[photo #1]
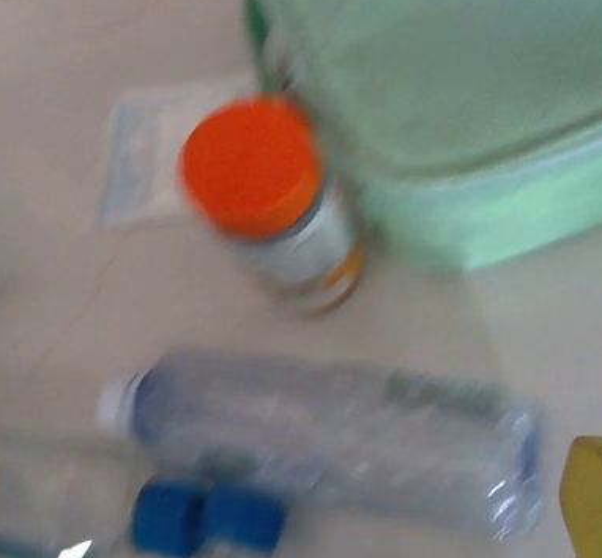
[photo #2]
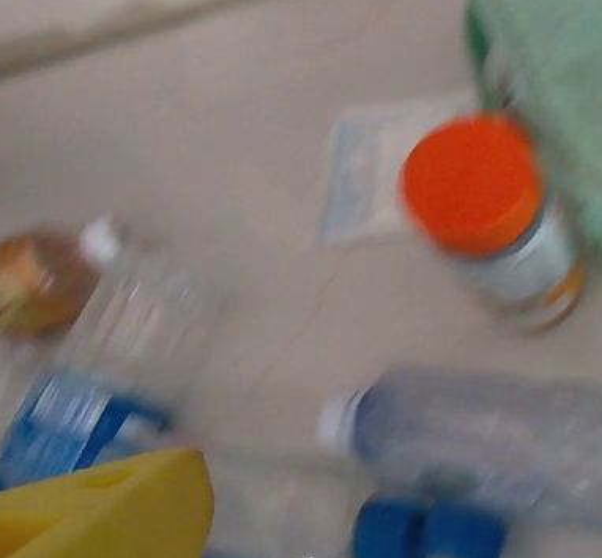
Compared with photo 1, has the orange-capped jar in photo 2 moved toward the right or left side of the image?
right
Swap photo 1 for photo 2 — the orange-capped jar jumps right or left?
right
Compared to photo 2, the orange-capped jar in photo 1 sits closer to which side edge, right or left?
left
